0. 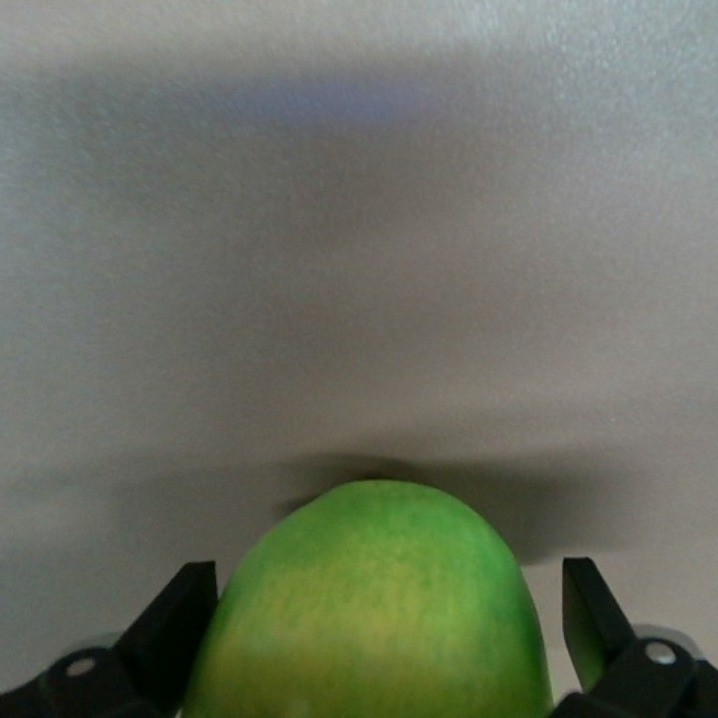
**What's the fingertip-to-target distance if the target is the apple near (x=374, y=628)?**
61mm

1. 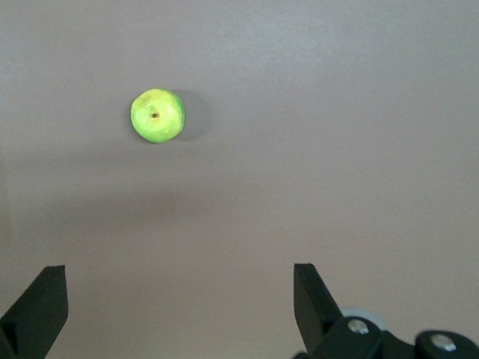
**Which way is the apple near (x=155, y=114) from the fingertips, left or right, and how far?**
Left 58mm

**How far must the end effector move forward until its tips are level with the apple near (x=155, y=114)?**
393mm

